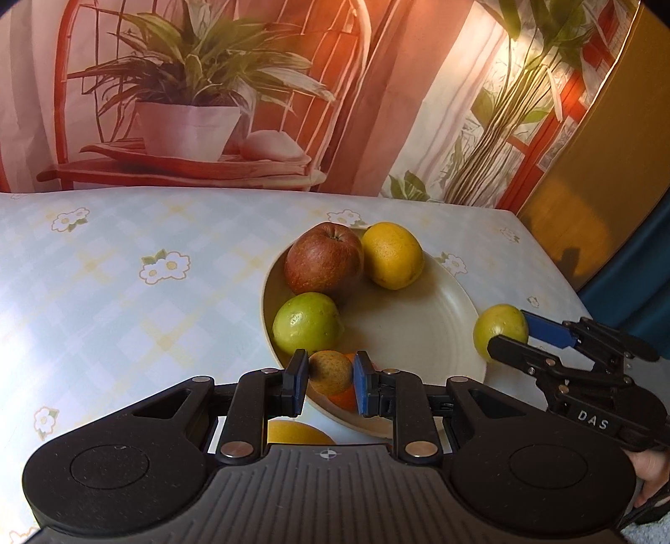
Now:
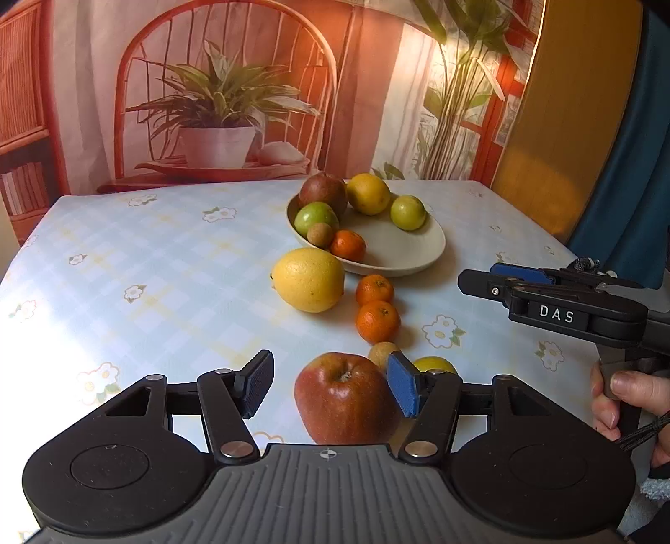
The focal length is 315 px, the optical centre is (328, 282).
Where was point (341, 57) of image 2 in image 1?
[381, 25]
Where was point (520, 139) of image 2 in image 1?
[565, 168]
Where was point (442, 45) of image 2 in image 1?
[512, 40]
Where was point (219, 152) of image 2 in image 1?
[188, 138]
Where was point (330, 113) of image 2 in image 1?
[349, 100]
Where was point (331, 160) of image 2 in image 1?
[340, 160]
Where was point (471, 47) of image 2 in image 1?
[545, 52]
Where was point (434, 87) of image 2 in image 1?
[489, 90]
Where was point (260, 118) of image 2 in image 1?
[249, 96]
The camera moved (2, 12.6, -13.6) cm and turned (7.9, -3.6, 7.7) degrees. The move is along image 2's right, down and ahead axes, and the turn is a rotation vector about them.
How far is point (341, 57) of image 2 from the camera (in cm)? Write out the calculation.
Same point in image 1: (381, 25)
Lens distortion: too large to triangulate
Estimated depth ~ 46.1 cm
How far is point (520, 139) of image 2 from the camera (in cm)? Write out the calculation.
Same point in image 1: (565, 168)
Lens distortion: too large to triangulate
Estimated depth ~ 66.5 cm
